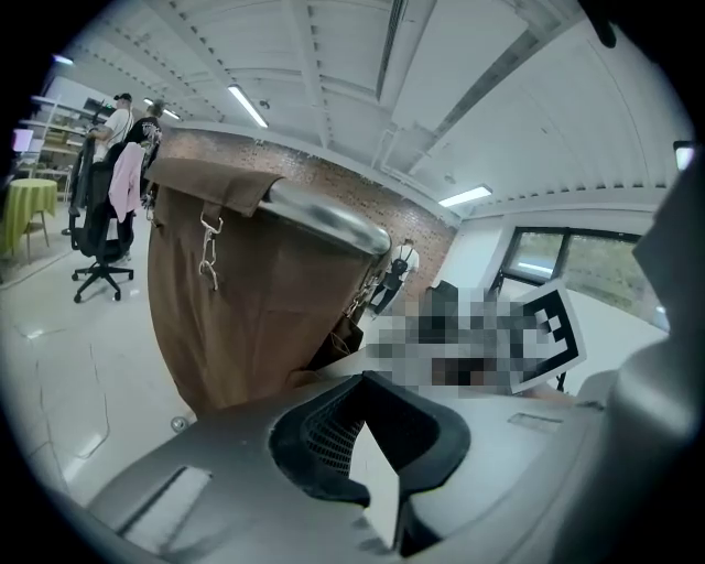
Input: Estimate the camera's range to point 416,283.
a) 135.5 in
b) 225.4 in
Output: a)
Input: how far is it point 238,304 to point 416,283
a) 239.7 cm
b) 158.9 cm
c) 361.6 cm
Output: c)
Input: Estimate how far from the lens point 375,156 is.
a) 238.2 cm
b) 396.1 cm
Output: a)
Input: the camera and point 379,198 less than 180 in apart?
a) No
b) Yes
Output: b)
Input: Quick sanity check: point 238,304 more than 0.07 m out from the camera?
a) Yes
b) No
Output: a)
